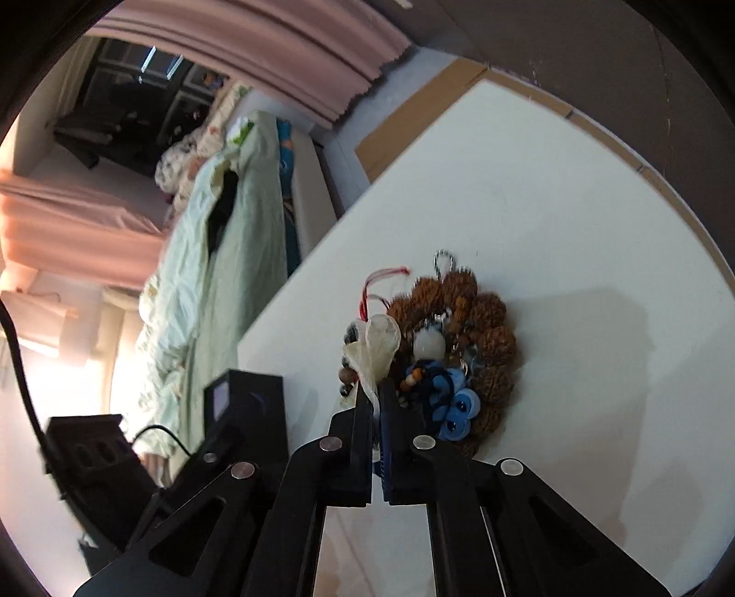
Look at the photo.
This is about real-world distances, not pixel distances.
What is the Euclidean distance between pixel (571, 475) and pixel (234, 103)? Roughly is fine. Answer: approx. 178 centimetres
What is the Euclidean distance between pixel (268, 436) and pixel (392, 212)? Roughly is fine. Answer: approx. 22 centimetres
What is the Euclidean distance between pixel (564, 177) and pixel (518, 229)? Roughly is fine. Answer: approx. 4 centimetres
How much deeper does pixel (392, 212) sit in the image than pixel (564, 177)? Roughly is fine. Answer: approx. 9 centimetres
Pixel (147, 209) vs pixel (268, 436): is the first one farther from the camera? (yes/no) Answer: yes
